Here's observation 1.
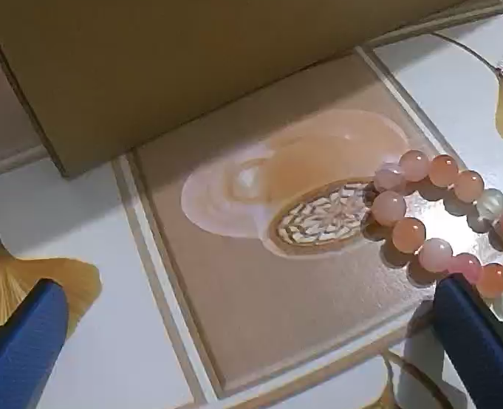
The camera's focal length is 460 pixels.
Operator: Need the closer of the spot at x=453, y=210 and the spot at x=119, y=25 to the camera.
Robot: The spot at x=119, y=25.
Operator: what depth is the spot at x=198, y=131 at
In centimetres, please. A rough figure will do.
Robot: Approx. 14 cm.
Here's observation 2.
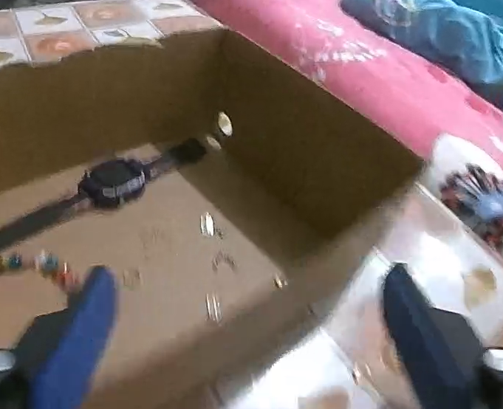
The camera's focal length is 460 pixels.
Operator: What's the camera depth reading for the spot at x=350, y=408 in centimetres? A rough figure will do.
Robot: Approx. 27 cm.
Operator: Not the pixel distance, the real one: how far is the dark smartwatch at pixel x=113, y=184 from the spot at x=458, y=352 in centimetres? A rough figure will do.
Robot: Approx. 30 cm.
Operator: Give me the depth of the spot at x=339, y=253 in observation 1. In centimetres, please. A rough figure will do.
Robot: Approx. 12 cm.
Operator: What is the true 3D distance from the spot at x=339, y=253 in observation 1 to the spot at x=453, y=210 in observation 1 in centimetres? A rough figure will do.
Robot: Approx. 4 cm.
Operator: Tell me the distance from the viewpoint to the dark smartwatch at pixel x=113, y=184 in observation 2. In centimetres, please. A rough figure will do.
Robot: Approx. 34 cm.
